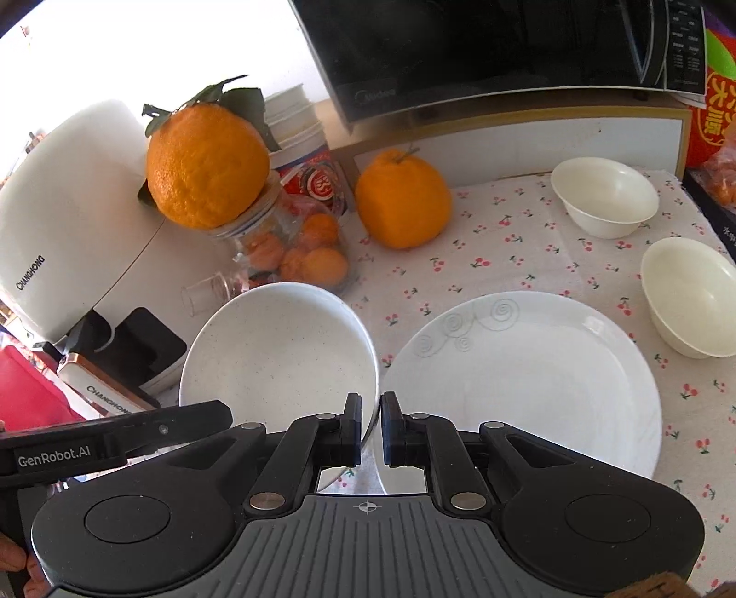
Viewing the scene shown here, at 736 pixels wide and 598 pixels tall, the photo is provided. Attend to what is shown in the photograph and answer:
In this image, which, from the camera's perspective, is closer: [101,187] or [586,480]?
[586,480]

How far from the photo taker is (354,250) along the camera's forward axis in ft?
1.188

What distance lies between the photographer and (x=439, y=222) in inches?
12.35

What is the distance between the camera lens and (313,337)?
175 millimetres

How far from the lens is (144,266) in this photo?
9.95 inches

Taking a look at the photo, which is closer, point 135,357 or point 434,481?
point 434,481

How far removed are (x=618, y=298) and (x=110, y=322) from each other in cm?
44.5

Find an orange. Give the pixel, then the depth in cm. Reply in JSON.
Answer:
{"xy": [207, 168], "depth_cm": 19.1}

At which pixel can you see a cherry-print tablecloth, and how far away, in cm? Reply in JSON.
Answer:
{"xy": [506, 258], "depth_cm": 29.8}

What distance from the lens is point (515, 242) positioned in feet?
1.004

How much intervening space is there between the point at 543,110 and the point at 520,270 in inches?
8.19

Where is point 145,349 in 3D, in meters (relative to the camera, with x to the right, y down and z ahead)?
(-0.219, 0.031, 0.287)

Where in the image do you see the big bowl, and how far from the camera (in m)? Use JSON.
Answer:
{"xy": [276, 354], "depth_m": 0.181}

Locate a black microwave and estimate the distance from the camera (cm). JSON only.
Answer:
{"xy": [483, 46], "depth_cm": 23.3}

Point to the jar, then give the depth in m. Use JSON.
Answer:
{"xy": [295, 249], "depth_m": 0.296}

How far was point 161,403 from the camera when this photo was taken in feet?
1.088

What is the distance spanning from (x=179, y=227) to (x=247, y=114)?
0.420ft

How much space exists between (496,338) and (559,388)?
5.8cm

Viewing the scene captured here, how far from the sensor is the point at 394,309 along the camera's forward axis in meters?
0.302

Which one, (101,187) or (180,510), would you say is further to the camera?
(101,187)

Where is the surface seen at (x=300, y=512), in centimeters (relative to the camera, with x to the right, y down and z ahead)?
(-1.2, 3.4, 5.2)

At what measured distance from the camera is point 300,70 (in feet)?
1.349
